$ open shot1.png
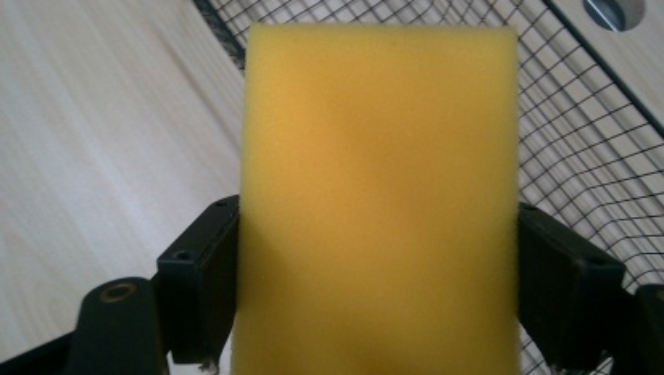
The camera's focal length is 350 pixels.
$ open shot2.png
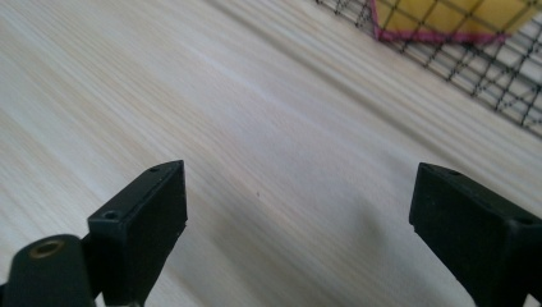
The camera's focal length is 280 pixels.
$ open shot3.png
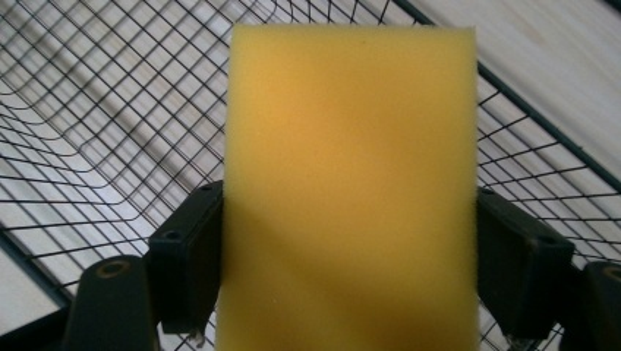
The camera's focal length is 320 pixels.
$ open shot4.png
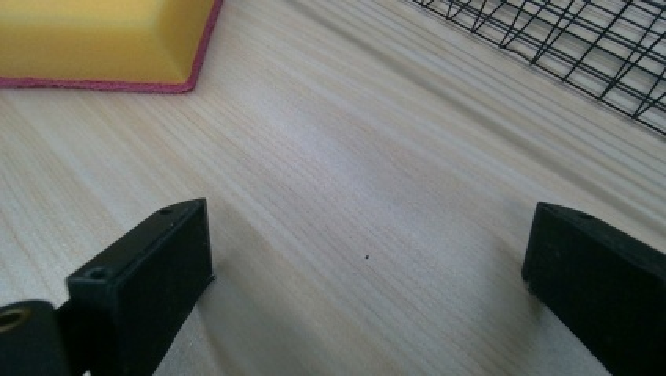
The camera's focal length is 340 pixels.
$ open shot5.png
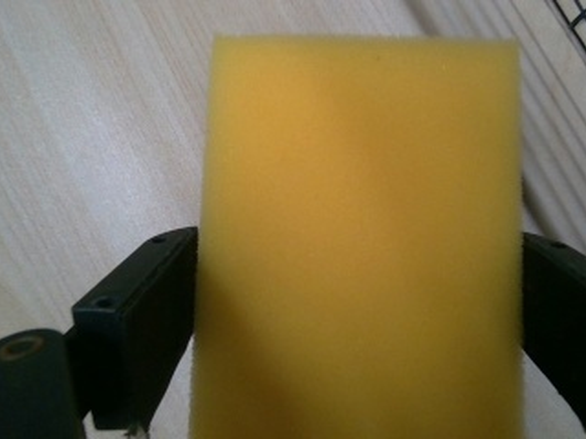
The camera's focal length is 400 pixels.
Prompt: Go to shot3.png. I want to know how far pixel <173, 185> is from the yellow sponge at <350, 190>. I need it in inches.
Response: 5.2 inches.

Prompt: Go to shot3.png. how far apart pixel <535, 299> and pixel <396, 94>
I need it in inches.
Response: 2.2 inches.

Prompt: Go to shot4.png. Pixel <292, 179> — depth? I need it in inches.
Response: 4.4 inches.

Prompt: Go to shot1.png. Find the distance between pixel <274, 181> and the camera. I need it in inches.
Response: 3.2 inches.

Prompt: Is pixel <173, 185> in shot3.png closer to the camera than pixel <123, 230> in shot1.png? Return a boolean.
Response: True

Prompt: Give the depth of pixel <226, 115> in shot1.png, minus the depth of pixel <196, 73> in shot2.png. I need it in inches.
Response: 4.0 inches.

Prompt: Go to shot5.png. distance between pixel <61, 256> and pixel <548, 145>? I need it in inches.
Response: 5.9 inches.

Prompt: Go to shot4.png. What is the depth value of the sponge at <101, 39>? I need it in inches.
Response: 4.2 inches.

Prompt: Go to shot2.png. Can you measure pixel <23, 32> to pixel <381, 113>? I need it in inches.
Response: 7.7 inches.

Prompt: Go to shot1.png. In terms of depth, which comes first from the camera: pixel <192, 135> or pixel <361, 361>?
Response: Pixel <361, 361>.

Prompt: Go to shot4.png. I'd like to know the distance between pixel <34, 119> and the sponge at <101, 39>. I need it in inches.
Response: 1.9 inches.

